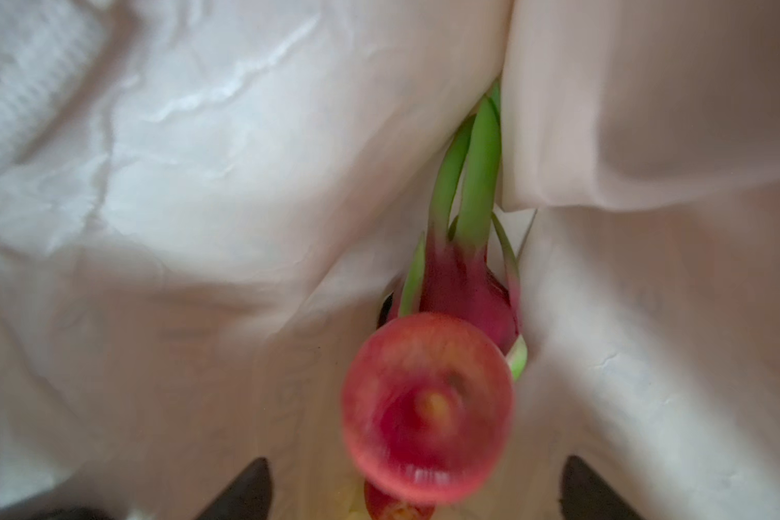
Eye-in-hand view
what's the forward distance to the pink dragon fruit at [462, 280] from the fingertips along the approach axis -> Roughly 10.8 centimeters
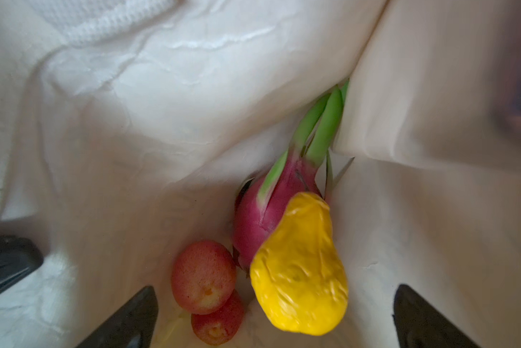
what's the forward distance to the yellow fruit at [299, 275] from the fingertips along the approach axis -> Roughly 4.1 centimeters
